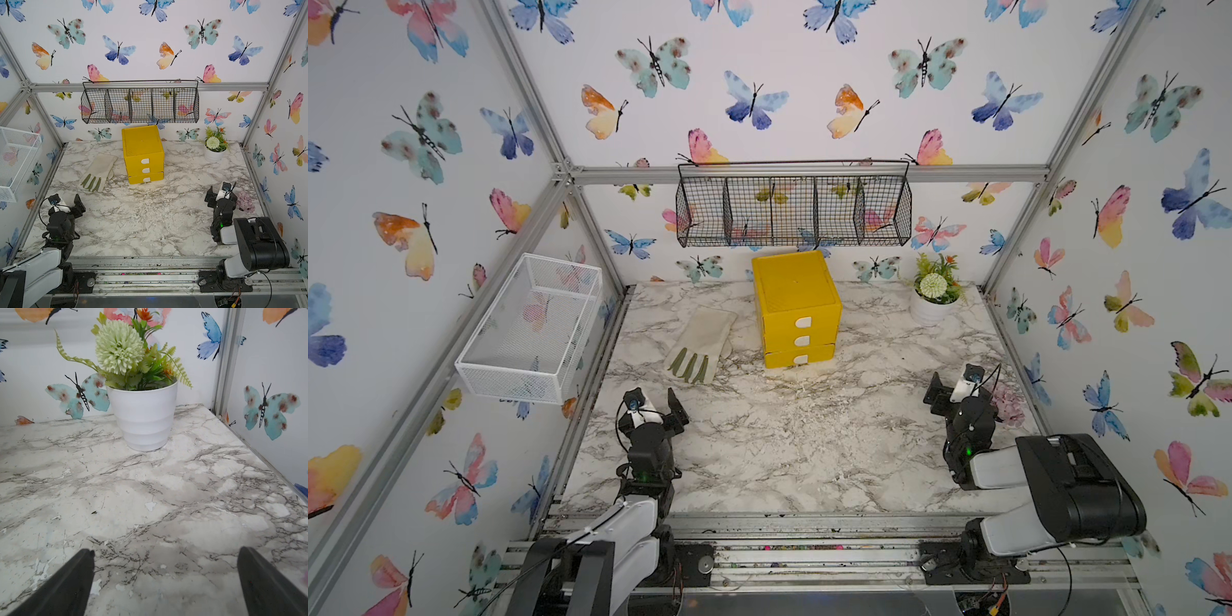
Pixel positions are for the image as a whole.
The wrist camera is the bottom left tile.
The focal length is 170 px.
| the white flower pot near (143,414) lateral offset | Left: 3 cm |
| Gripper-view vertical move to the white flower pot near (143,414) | Up |
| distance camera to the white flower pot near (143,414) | 28 cm |
